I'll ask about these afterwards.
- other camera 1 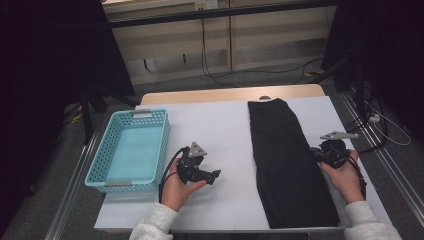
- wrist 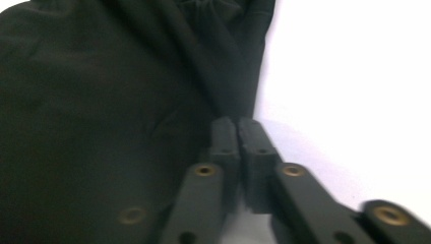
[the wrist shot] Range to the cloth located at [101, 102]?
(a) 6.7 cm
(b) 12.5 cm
b
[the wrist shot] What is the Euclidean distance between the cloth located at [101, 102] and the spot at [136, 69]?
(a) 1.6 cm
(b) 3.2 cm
b
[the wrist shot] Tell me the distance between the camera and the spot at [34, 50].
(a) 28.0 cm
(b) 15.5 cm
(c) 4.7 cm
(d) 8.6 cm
b
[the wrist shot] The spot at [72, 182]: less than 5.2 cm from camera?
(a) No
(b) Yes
a
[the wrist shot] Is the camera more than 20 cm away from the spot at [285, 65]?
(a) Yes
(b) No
b
